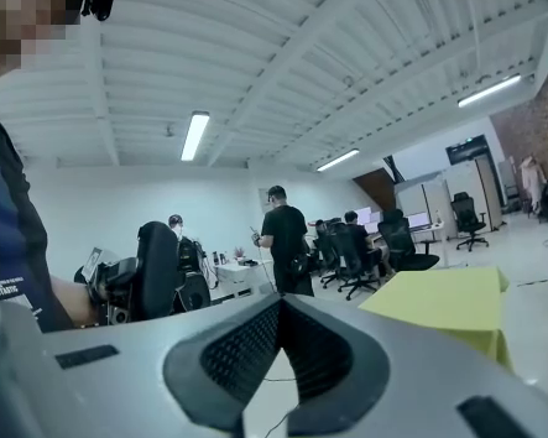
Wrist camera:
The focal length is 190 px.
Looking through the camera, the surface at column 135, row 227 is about 9.1 feet away.
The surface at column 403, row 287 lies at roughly 2.9 feet from the camera.
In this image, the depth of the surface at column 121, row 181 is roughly 9.0 feet.
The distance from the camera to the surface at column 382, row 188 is 18.0 feet.
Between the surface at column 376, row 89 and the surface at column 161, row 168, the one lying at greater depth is the surface at column 161, row 168.
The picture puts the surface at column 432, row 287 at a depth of 2.5 feet.
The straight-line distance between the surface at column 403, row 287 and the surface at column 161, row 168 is 12.6 feet.
